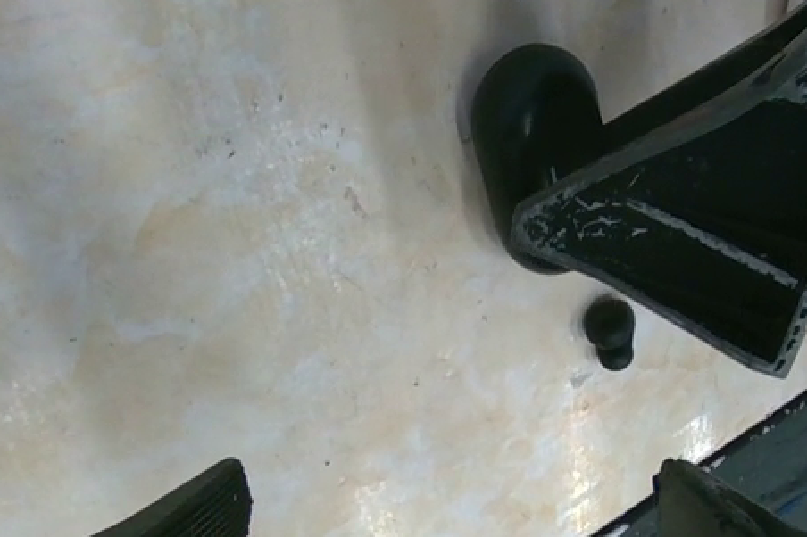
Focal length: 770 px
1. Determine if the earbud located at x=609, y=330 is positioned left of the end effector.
No
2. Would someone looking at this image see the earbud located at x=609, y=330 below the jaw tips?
No
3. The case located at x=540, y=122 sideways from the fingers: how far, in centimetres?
Right by 2.3 centimetres
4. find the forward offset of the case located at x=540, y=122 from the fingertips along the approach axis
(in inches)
4.0 inches
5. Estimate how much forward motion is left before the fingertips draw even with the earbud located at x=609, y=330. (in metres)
0.109 metres
